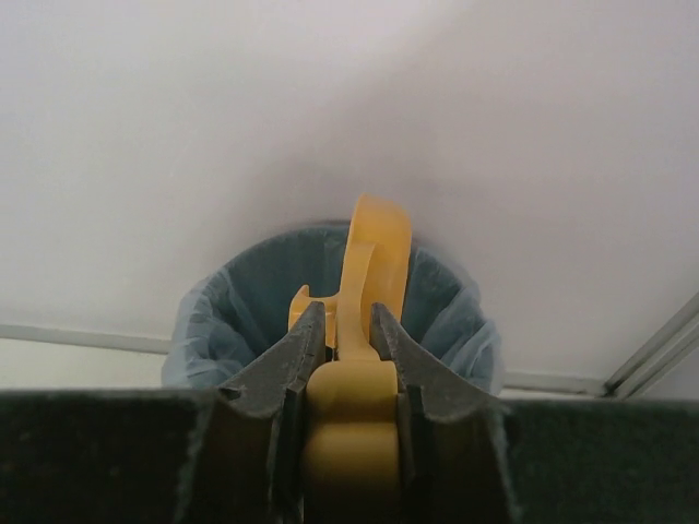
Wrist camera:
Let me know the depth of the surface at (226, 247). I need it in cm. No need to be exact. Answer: 47 cm
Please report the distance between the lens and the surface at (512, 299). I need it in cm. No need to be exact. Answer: 51 cm
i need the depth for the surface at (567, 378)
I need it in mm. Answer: 634 mm
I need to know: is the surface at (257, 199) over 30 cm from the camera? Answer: Yes
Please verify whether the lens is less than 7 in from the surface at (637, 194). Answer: No
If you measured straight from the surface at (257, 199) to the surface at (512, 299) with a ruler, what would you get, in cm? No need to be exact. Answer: 32 cm
